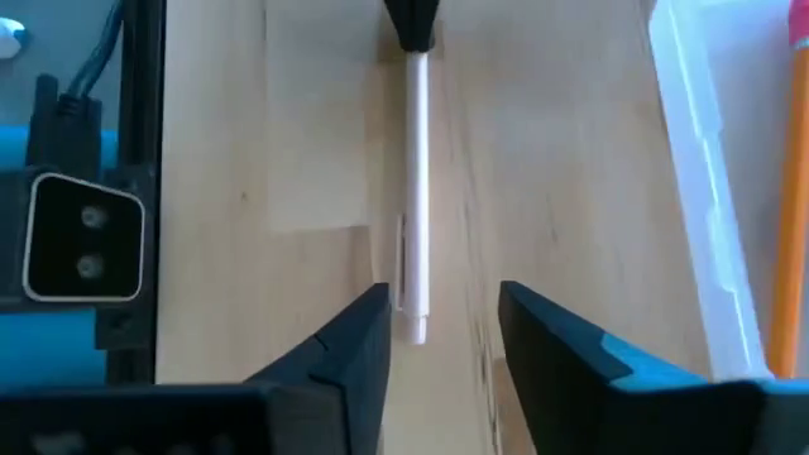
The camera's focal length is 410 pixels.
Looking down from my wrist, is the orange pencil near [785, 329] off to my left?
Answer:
no
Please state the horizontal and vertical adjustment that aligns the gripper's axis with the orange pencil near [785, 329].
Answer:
0.123 metres to the right, 0.029 metres down
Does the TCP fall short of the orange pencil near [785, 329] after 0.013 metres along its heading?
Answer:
yes
